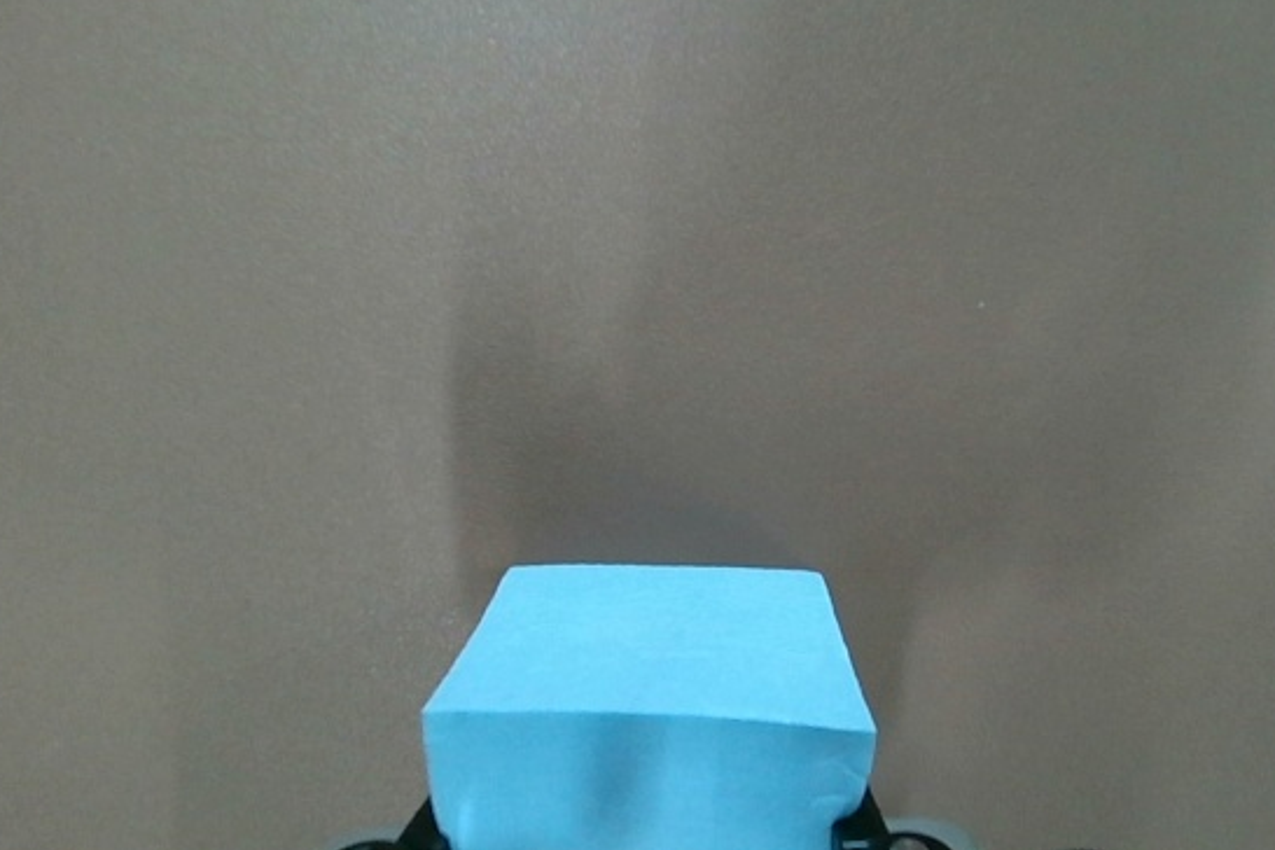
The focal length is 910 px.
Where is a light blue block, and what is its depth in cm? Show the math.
Pixel: (648, 734)
Edges: (430, 781), (867, 781)
Size in the image = 867 − 430 = 437 px
Real size ≈ 5.8 cm
Distance from the camera = focal length × real size ÷ size in the image = 910 × 5.8 ÷ 437 = 12.1 cm
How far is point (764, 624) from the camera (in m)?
0.147
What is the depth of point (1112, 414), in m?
0.172
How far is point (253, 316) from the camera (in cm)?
16.4
